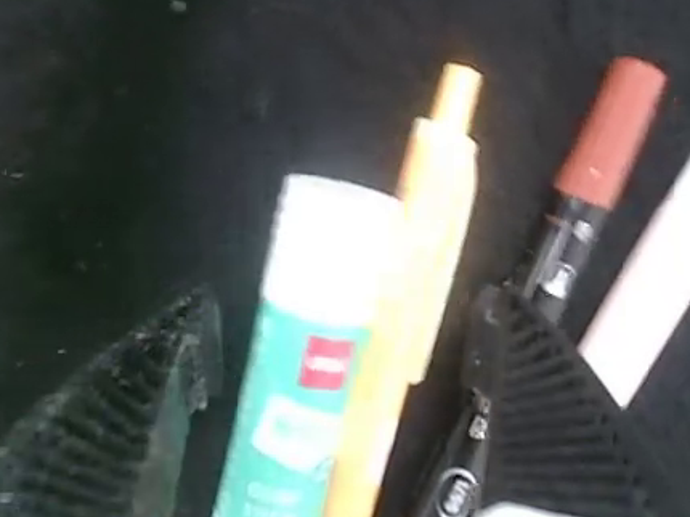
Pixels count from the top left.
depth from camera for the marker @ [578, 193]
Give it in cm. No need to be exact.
13 centimetres
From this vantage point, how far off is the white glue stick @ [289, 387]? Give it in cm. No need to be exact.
12 centimetres
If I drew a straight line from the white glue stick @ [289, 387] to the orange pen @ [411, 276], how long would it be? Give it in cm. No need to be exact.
3 centimetres
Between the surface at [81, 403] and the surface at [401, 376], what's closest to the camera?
the surface at [81, 403]
